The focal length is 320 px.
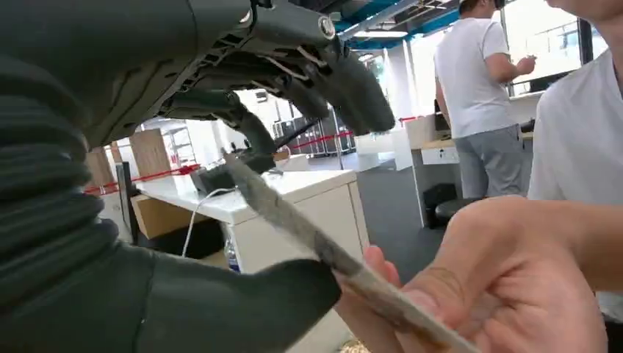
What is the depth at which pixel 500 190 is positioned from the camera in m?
1.650

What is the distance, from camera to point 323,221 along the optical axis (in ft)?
1.380

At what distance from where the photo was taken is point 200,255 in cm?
90.3

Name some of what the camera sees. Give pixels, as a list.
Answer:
- card [294, 221]

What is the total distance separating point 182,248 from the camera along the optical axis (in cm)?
89.8
